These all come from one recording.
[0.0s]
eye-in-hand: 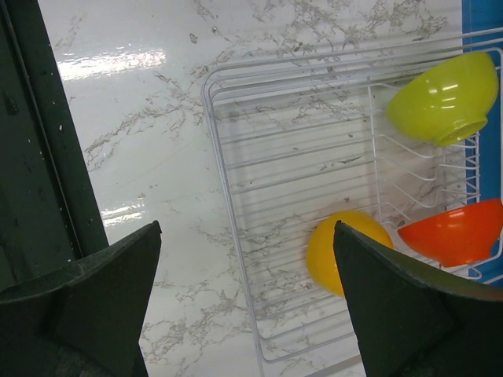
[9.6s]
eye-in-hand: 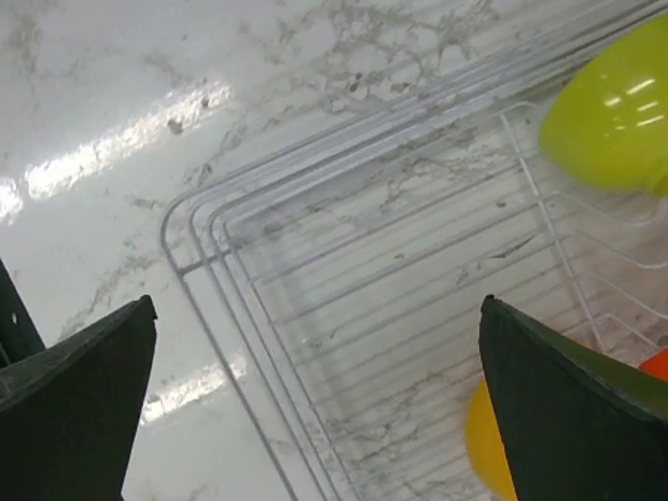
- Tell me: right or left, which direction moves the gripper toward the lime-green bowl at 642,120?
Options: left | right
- right
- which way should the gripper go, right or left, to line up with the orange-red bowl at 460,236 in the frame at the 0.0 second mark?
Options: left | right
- right
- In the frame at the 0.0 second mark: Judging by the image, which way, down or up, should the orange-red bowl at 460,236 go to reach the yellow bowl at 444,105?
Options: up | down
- up
